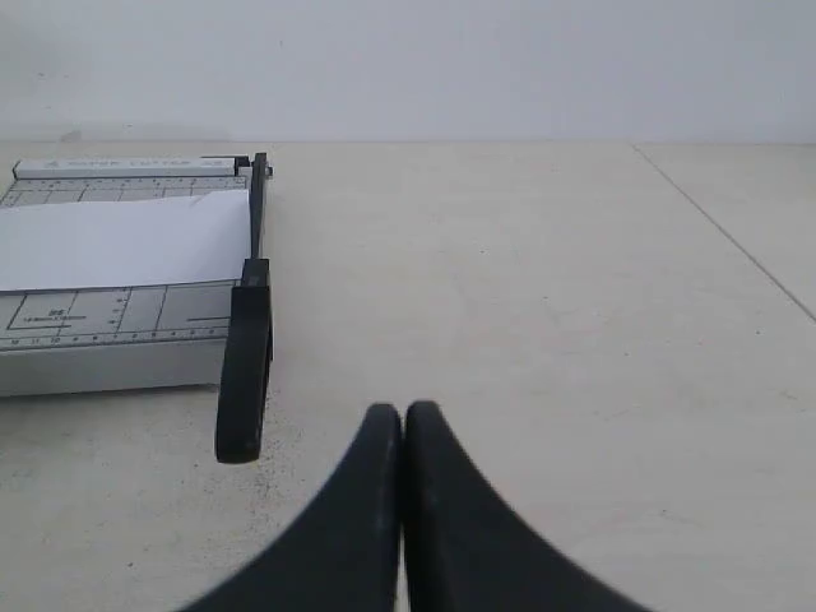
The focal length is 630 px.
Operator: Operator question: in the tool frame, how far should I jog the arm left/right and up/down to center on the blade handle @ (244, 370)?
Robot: Left 0.070 m and down 0.063 m
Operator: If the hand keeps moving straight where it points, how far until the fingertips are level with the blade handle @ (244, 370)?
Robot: 0.146 m
